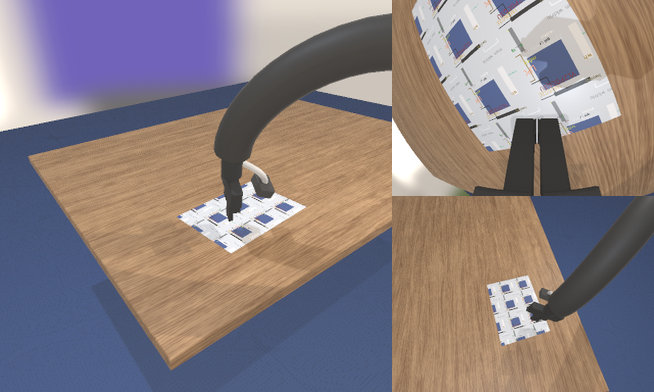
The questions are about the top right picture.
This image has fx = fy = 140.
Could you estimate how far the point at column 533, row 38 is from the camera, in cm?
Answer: 12.2 centimeters.
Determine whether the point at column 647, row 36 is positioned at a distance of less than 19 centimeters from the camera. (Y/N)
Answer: Y.
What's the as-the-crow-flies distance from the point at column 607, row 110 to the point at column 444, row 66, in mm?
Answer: 220 millimeters.
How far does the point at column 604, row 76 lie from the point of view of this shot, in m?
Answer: 0.113 meters.
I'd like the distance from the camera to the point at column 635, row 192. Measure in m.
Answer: 0.170 meters.
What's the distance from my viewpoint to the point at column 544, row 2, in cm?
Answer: 10.3 centimeters.
